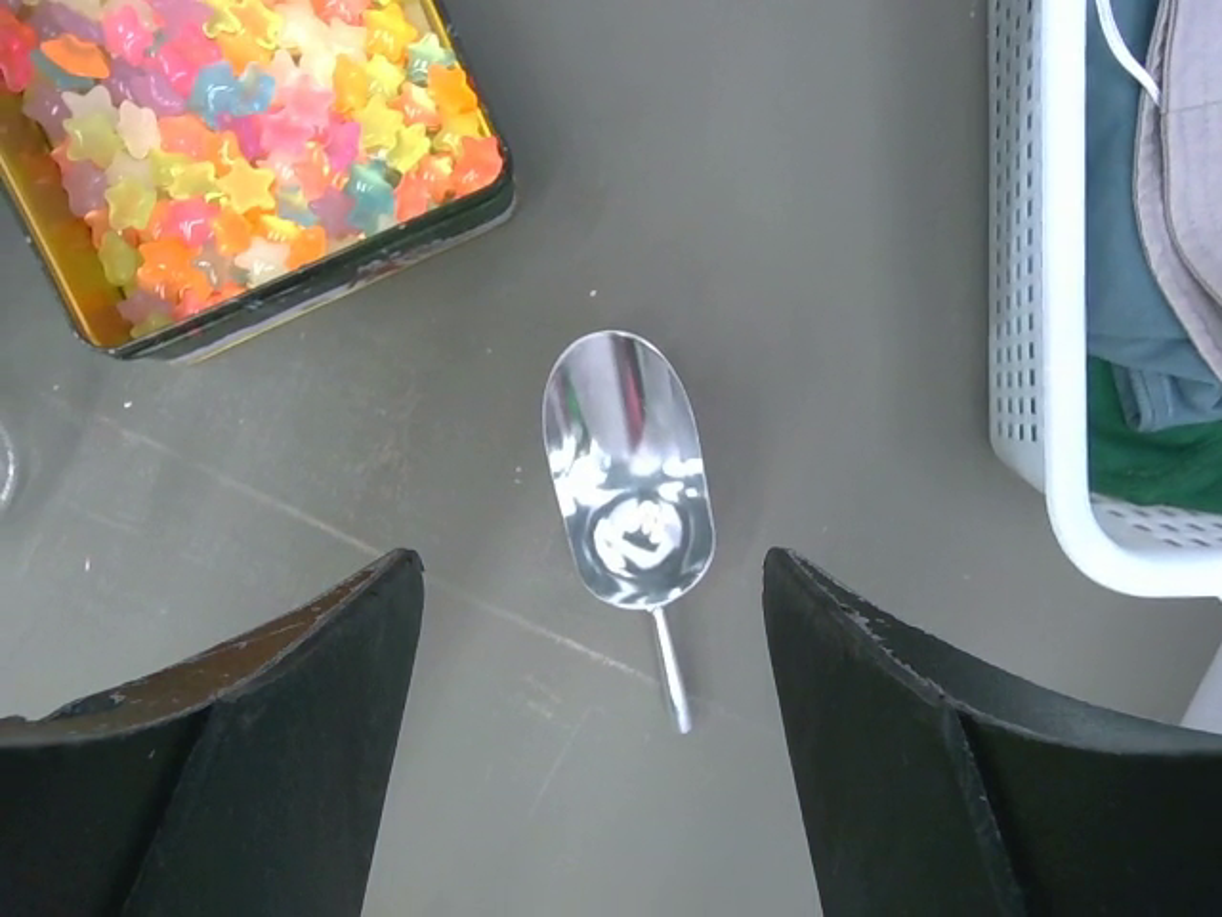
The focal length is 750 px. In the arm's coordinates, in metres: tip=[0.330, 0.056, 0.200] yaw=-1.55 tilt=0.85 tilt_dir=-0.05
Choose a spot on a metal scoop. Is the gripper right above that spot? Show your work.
Metal scoop: at (621, 440)
Spot straight below the gripper: (567, 507)
Error right in the image ~ 0.021 m
Error up in the image ~ 0.026 m
Image right, in the arm's axes = (cos(yaw), sin(yaw)) = (cos(-1.55), sin(-1.55)) = (0.021, -1.000)
Image up, in the arm's axes = (-sin(yaw), cos(yaw)) = (1.000, 0.021)
Move = error right * image right + error up * image up = 0.021 * (0.021, -1.000) + 0.026 * (1.000, 0.021) = (0.026, -0.020) m
New position = tip + move = (0.330, 0.056) + (0.026, -0.020) = (0.356, 0.036) m
Length of the move = sqrt(0.026**2 + (-0.020)**2) = 0.033 m
Lined up (within 0.02 m)? 0.033 >= 0.02, so no
